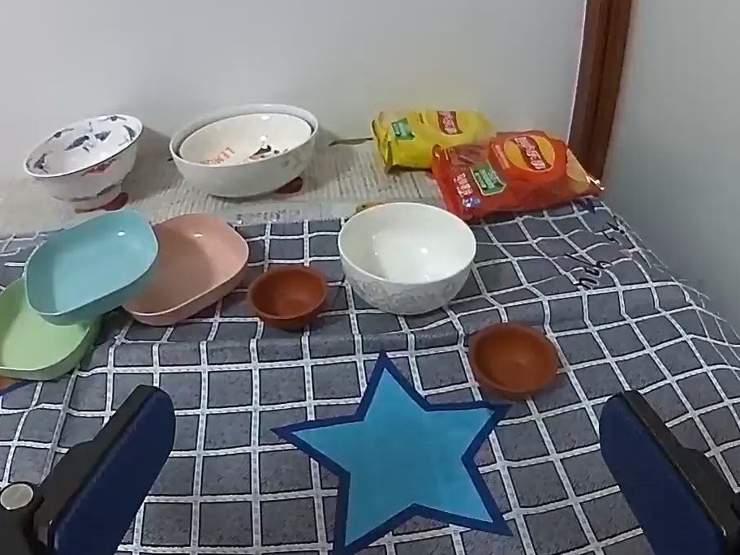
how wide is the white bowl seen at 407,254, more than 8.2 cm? yes
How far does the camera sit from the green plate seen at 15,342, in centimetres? 39.5
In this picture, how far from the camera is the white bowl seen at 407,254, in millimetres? 483
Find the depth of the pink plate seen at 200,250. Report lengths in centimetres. 50.5
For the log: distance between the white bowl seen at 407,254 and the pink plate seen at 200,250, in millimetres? 220
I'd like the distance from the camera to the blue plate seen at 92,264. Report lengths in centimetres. 44.6
